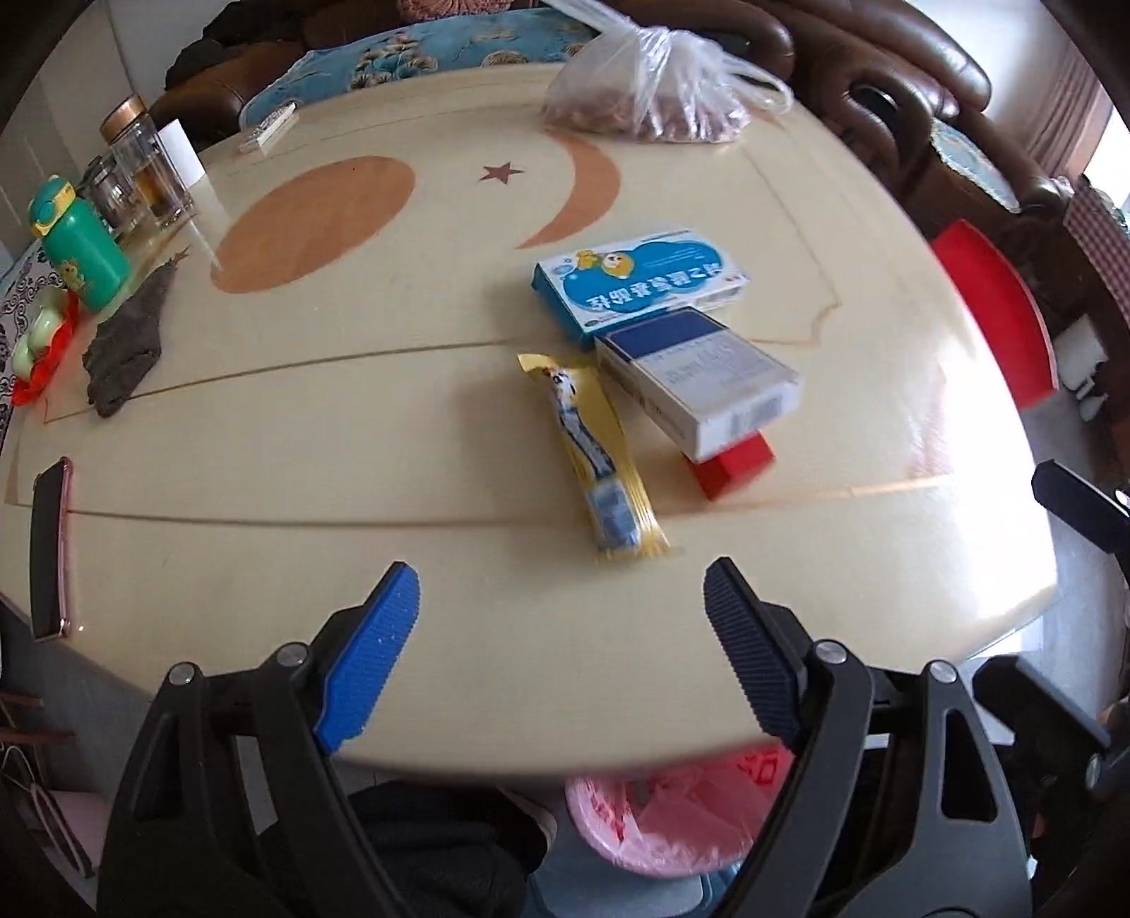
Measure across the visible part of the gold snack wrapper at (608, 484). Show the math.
Physical span ≈ 9.4 cm
Edge pixels: (557, 362), (639, 556)
Span in pixels = √((639 - 557)² + (556 - 362)²) = 211 px
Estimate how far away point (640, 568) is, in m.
0.188
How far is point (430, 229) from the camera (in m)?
0.274
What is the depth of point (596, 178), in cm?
30.3
